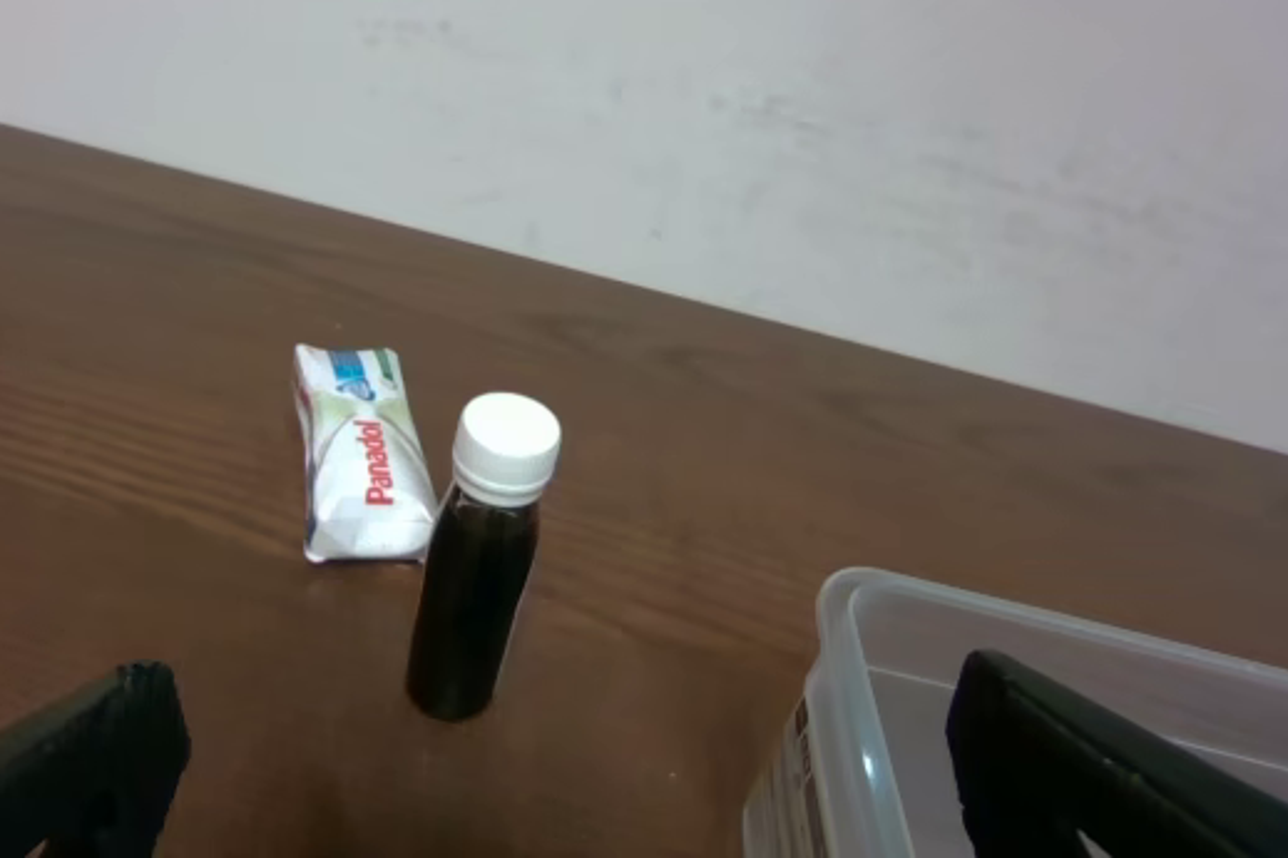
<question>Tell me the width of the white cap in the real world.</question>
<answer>0.028 m</answer>
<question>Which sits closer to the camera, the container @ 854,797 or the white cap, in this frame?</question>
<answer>the container</answer>
